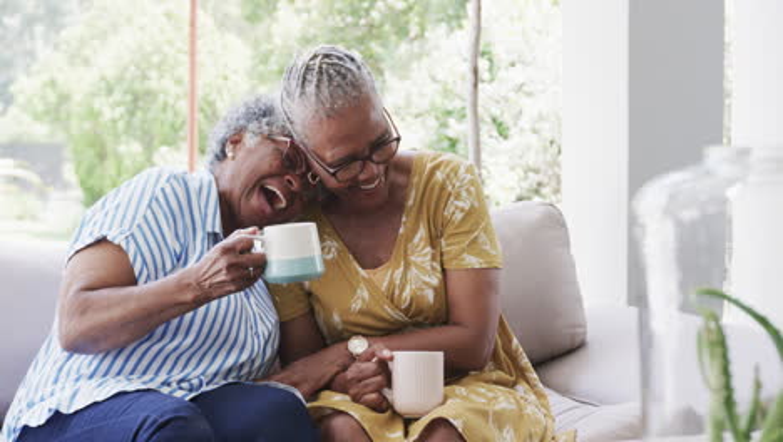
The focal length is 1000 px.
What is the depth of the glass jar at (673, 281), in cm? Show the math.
Edge pixels: (708, 147), (660, 436)
Physical size ≈ 27.1 cm
Size in pixels = √((708 − 660)² + (436 − 147)²) = 293 px
Depth = focal length × physical size ÷ size in pixels = 1000 × 27.1 ÷ 293 = 92.5 cm
